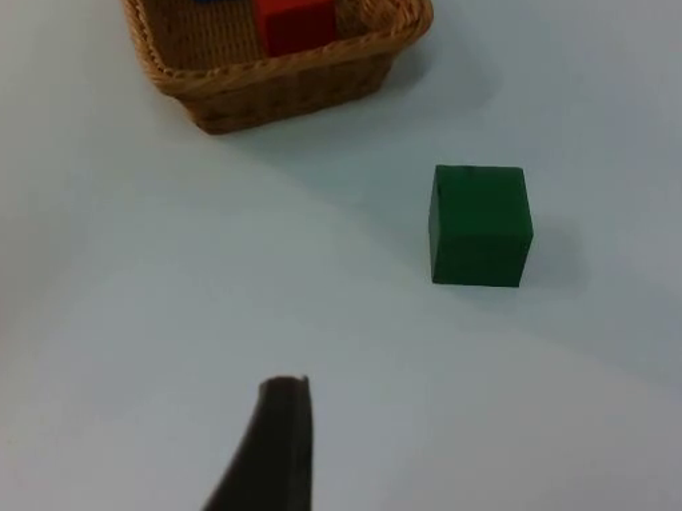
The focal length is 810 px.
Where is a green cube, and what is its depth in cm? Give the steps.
Pixel: (479, 223)
Edge pixels: (479, 284), (483, 167)
Apparent size = sqrt((483 - 479)^2 + (284 - 167)^2) = 117 px
Real size ≈ 6.7 cm
Depth = focal length * real size / apparent size = 810 * 6.7 / 117 = 46.4 cm
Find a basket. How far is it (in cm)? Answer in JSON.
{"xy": [276, 86], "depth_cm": 52.7}
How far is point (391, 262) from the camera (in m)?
0.48
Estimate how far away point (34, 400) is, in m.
0.43
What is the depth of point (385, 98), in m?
0.57
